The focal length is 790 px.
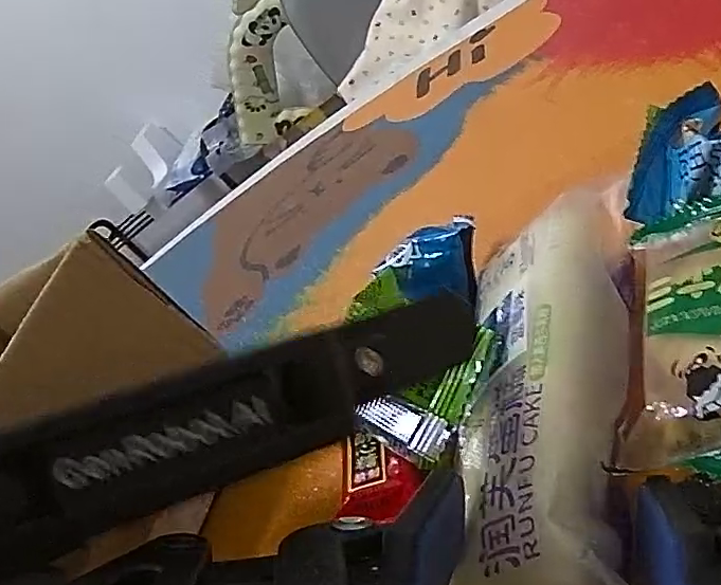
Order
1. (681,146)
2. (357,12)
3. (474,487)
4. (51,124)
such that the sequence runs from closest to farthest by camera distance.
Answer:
1. (474,487)
2. (681,146)
3. (357,12)
4. (51,124)

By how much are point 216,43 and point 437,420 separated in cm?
203.7

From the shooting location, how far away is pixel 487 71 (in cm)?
40.8

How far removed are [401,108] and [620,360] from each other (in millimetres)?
312

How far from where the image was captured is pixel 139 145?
2220 millimetres

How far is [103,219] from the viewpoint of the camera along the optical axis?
8.172ft

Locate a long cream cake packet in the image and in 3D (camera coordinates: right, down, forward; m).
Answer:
(545, 388), at (0.040, 0.021, 0.167)

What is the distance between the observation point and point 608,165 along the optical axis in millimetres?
268

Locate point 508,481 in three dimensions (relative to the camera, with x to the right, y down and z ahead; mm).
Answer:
(29, 38, 153)

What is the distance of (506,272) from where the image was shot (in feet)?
0.692

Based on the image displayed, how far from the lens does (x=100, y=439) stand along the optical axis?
4.60 inches

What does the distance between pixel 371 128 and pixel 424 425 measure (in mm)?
302

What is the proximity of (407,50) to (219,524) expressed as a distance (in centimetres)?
80.0

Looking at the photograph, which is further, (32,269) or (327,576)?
(32,269)

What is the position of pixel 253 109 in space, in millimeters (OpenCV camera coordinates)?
(-254, -412, 1772)

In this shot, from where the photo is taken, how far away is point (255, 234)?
481 millimetres

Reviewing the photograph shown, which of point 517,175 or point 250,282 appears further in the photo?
point 250,282

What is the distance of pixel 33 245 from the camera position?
2.613 m
